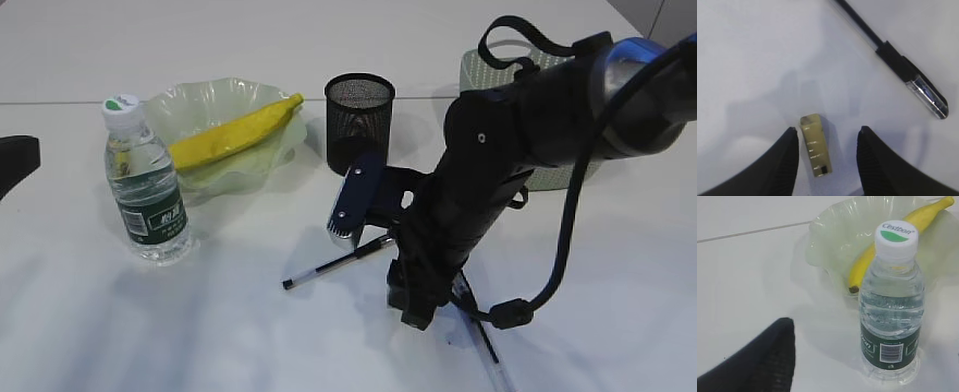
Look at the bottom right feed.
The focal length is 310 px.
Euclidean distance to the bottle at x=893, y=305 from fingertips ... 0.132 meters
